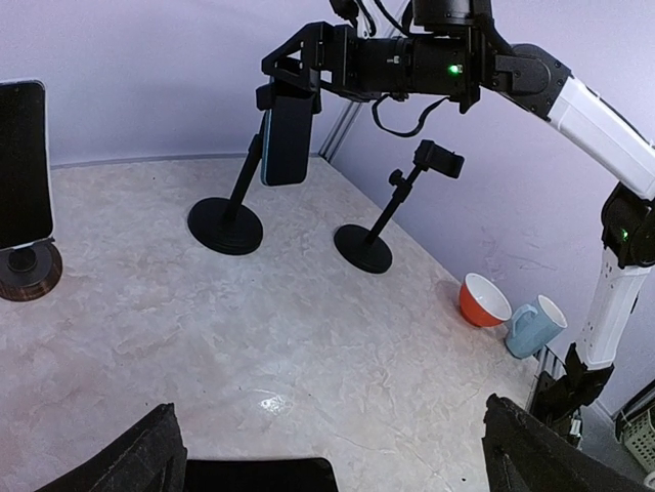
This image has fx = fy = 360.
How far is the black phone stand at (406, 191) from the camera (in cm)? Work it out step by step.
True size ≈ 23.3 cm
Edge pixels: (352, 263), (440, 147)
Size in pixels = √((440 - 352)² + (263 - 147)²) = 146 px
Depth = focal length × true size / size in pixels = 360 × 23.3 / 146 = 57.5 cm
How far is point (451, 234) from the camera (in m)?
0.809
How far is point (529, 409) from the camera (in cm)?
51.0
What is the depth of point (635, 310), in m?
0.563
